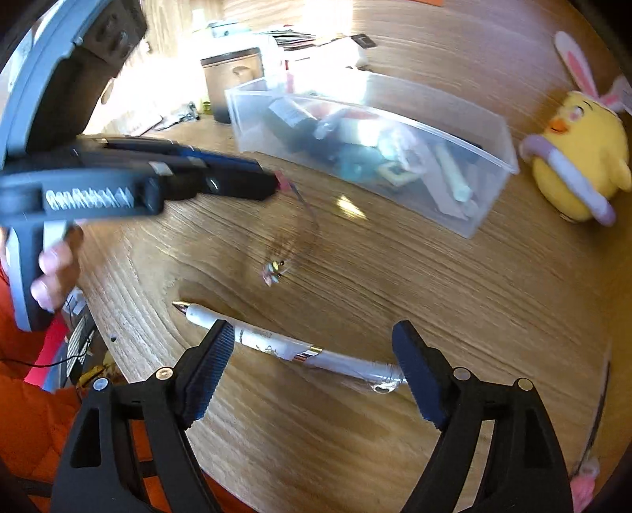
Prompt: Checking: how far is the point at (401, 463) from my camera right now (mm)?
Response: Around 83 mm.

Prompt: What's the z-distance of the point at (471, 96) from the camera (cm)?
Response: Around 25.4 cm.

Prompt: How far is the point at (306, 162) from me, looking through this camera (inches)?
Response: Around 8.5 in.

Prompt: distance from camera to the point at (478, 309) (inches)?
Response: Around 5.1 in.

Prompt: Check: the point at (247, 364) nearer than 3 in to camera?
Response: No.

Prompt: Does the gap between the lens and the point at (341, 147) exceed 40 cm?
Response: No.

